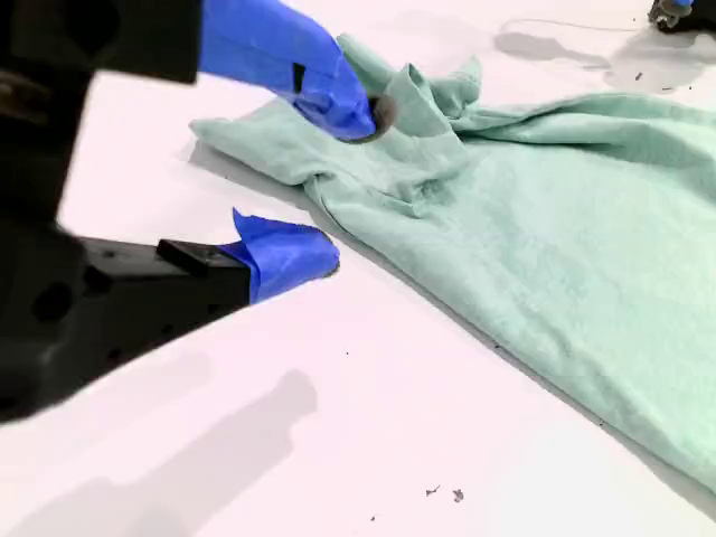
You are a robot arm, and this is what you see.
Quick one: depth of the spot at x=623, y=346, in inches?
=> 6.3 inches
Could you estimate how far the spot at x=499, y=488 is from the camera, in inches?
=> 5.2 inches
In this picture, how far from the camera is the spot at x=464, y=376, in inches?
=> 6.1 inches
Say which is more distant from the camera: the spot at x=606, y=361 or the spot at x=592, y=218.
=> The spot at x=592, y=218
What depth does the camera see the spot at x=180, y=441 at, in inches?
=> 5.6 inches
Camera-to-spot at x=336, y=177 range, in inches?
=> 8.1 inches
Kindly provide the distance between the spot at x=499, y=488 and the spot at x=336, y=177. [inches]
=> 5.5 inches
